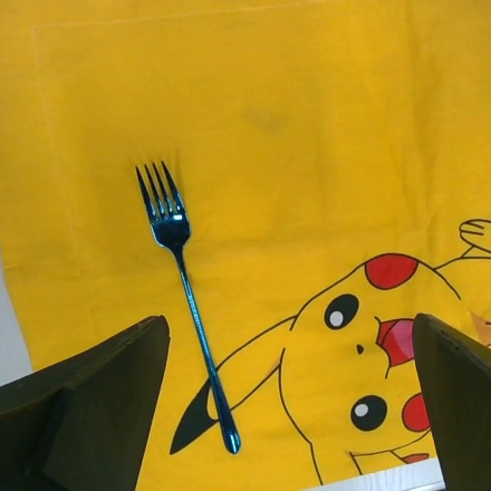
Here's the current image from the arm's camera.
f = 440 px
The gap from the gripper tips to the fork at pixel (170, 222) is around 15.8 cm.
